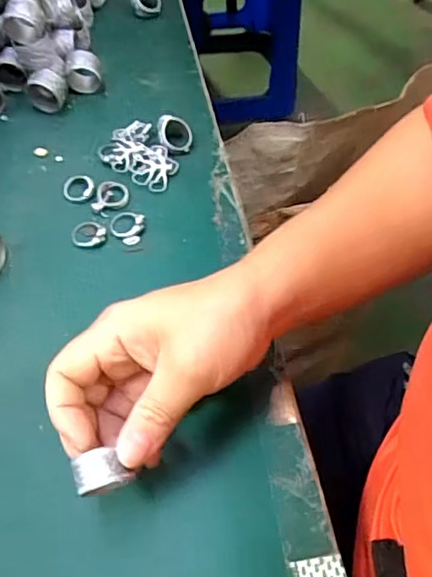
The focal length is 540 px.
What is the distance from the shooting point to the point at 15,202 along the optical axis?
40.9cm

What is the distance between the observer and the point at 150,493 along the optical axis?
29.3cm

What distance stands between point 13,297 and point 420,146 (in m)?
0.275

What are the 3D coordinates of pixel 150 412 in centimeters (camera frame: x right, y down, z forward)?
(-3.0, 5.9, 25.0)

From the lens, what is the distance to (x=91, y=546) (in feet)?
0.912

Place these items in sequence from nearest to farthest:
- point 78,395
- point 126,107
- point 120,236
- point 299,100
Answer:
point 78,395 → point 120,236 → point 126,107 → point 299,100

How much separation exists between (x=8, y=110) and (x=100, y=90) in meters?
0.075

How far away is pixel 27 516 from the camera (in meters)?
0.285

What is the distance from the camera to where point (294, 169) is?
607 mm

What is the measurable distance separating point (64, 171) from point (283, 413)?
9.58 inches

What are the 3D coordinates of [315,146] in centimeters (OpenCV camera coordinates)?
(10.7, -14.8, 59.3)

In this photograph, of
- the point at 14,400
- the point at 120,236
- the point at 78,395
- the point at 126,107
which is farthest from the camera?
the point at 126,107

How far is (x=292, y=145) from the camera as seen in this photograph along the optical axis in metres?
0.581

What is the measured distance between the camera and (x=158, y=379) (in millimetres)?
253

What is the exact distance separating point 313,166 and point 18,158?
32.3 centimetres

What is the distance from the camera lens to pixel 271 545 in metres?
0.278

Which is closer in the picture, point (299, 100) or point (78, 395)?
point (78, 395)

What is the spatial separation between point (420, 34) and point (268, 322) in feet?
4.912

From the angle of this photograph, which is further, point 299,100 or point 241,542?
point 299,100

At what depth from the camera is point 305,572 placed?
0.270 metres

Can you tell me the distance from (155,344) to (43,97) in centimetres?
28.4

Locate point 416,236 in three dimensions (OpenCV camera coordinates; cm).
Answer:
(11.4, -2.8, 30.6)

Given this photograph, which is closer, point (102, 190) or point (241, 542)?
point (241, 542)
